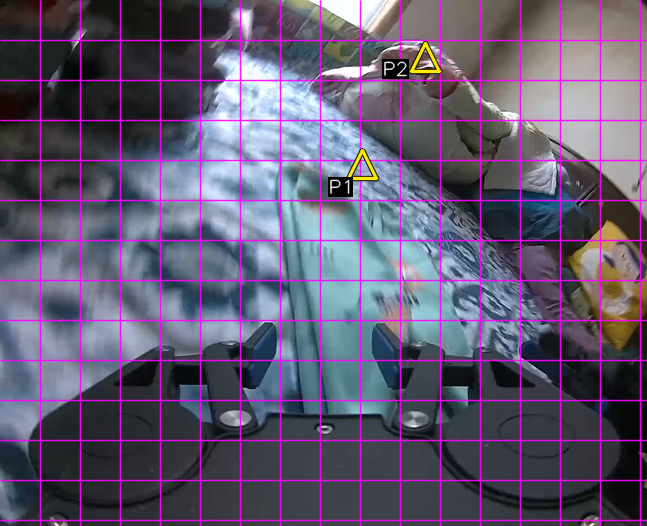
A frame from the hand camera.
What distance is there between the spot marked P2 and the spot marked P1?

49.2 cm.

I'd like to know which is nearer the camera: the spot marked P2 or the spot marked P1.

The spot marked P1.

